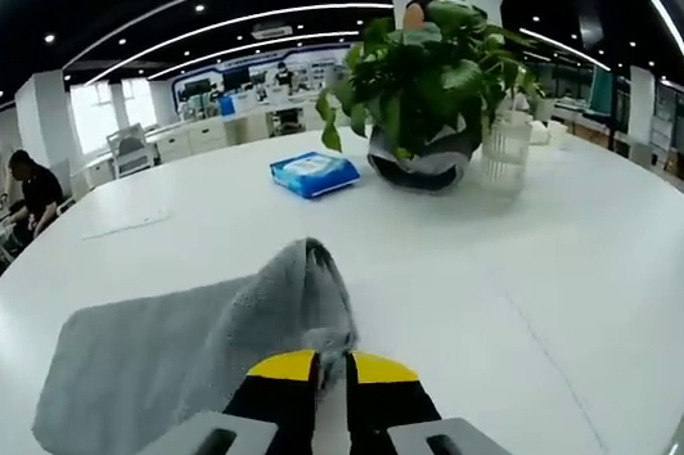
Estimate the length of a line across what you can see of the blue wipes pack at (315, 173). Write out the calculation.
Real size ≈ 14.5 cm
Edge pixels: (277, 184), (352, 163)
Size in the image = √((352 - 277)² + (184 - 163)²) = 78 px
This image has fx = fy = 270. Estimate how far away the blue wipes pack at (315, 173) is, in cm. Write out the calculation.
Depth = focal length · real size / size in the image = 270 · 14.5 / 78 = 50.2 cm
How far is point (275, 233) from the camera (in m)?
0.37
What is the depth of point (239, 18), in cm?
354.2
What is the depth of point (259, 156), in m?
0.77
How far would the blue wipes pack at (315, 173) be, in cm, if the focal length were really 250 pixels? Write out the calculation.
Depth = focal length · real size / size in the image = 250 · 14.5 / 78 = 46.5 cm
